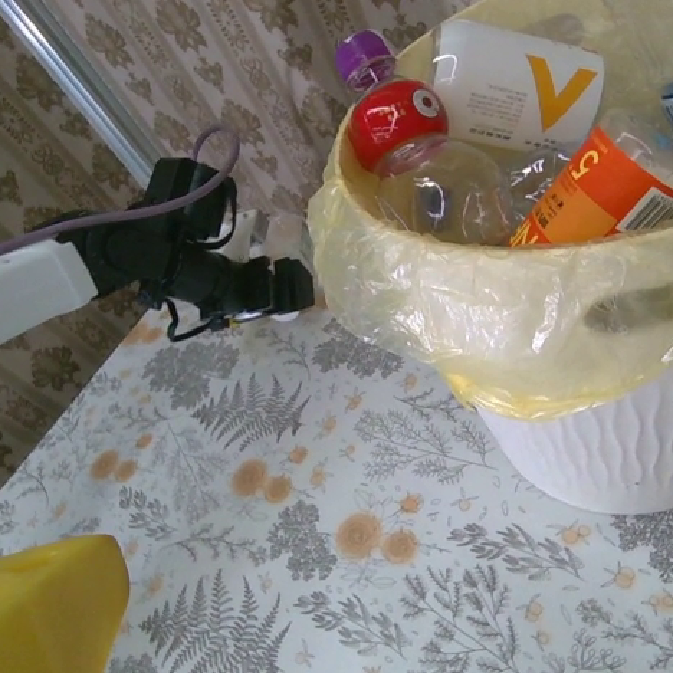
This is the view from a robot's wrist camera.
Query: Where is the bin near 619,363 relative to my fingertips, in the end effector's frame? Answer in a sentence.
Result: The TCP reaches the bin near 619,363 after a tool-frame translation of 9.6 centimetres right, 3.8 centimetres down and 14.6 centimetres forward.
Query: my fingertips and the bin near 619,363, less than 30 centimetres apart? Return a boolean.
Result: True
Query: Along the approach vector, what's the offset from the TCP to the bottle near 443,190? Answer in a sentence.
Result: Looking down the gripper's axis, the fingertips are behind the bottle near 443,190 by 24.9 centimetres.
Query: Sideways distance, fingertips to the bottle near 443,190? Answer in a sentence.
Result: The left/right displacement of the bottle near 443,190 relative to the tool tip is 2.6 centimetres right.
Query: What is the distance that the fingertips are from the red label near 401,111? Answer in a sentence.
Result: From the end effector fingertips to the red label near 401,111 it is 26.1 centimetres.
